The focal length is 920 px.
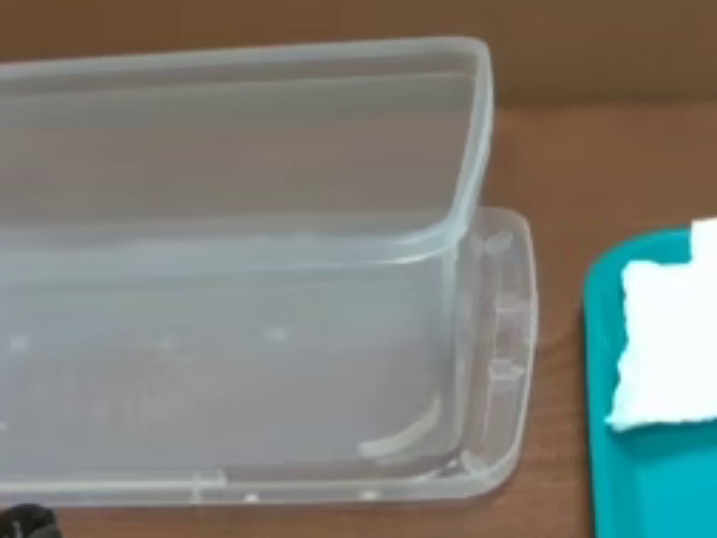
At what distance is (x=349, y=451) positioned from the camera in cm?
33.7

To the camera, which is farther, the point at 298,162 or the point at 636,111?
the point at 636,111

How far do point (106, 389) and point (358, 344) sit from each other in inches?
3.57

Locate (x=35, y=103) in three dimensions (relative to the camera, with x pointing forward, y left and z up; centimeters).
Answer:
(46.9, 15.2, 8.0)

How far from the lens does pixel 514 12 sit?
0.584 metres

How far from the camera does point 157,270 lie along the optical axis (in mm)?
291

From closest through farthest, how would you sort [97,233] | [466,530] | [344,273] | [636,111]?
1. [344,273]
2. [466,530]
3. [97,233]
4. [636,111]

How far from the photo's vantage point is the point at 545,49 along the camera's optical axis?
0.592 meters

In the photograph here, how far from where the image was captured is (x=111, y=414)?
340mm

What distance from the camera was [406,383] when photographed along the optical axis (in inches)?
12.47

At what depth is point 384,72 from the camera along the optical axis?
1.360 feet

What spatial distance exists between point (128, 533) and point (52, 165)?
0.721 feet

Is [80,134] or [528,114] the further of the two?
[528,114]

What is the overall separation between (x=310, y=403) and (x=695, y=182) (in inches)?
10.62

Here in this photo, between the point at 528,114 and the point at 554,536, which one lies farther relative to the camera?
the point at 528,114

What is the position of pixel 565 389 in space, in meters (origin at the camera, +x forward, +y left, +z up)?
(0.361, -0.083, -0.048)

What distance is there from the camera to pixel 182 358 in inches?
12.56

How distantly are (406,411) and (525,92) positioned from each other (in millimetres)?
348

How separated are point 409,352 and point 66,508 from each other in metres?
0.144

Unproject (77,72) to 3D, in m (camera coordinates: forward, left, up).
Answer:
(0.455, 0.129, 0.093)

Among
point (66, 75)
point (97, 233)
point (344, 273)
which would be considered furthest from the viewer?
point (97, 233)

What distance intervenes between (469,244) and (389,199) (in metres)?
0.161

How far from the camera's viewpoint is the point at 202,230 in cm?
49.2
